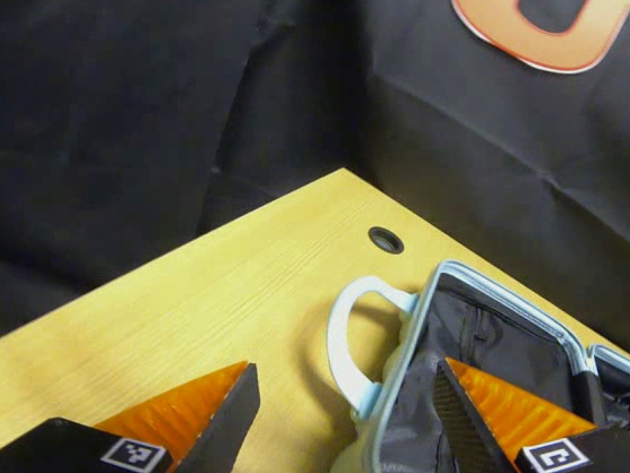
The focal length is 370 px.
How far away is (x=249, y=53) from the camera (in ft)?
1.60

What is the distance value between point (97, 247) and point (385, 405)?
0.61m

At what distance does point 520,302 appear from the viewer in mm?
335

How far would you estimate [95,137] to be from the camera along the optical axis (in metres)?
0.47

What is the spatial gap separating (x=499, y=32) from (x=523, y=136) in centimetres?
17.7

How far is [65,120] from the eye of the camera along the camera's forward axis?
0.43 m

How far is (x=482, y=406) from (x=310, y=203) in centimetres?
37.1

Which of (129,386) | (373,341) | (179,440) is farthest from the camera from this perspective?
(373,341)

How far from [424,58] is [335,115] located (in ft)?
0.57

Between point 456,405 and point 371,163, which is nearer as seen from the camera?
point 456,405

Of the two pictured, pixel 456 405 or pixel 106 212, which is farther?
pixel 106 212

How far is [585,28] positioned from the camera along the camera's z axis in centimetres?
31.4

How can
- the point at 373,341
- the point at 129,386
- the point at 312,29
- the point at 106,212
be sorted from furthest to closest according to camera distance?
the point at 106,212
the point at 312,29
the point at 373,341
the point at 129,386

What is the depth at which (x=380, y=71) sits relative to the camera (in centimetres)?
46.5

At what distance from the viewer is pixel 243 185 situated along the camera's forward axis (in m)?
0.63

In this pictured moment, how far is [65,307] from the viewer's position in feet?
0.63

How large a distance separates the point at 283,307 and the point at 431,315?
0.418 ft

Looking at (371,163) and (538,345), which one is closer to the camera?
(538,345)

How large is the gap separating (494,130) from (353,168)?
234mm

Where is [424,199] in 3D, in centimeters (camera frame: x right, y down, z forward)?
(16.9, -6.4, 53.3)

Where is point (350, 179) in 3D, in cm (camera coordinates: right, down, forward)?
(5.4, -10.2, 55.5)

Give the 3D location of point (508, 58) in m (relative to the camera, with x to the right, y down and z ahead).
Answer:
(0.262, -0.280, 0.386)

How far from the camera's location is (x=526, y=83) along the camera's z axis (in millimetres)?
389
